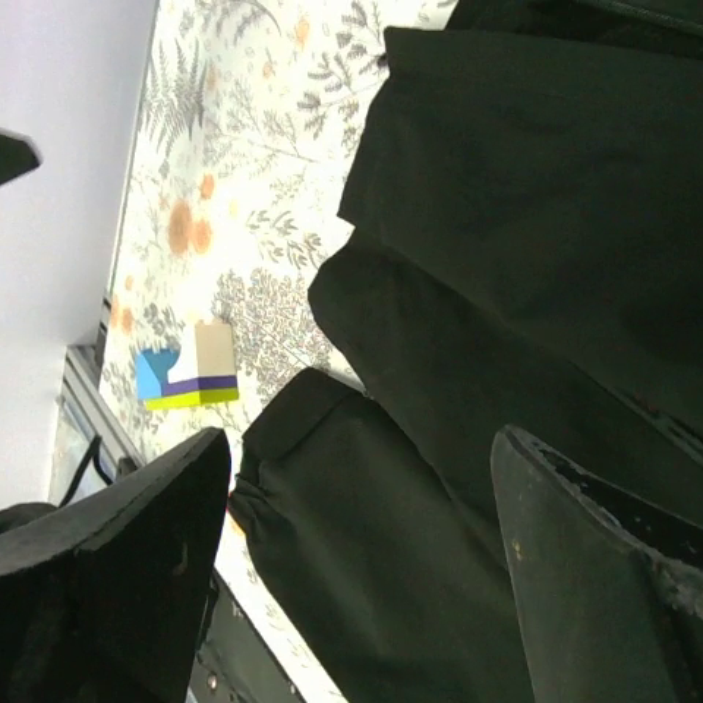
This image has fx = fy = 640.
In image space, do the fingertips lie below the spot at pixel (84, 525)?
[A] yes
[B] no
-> B
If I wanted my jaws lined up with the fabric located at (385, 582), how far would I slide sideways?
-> right 1.2 centimeters
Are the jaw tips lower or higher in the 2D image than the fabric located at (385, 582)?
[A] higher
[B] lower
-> A
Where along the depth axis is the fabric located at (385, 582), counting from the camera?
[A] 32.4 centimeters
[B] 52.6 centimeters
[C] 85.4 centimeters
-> A
